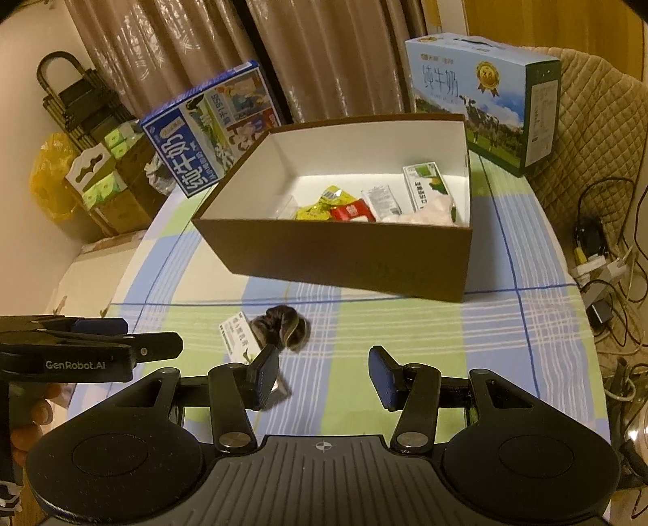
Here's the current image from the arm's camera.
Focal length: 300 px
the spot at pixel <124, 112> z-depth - 58.1 inches
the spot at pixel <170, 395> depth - 2.8 inches
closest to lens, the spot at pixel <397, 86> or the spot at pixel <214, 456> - the spot at pixel <214, 456>
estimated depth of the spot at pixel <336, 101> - 53.1 inches
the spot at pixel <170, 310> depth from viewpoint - 17.9 inches
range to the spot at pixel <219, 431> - 2.3 inches
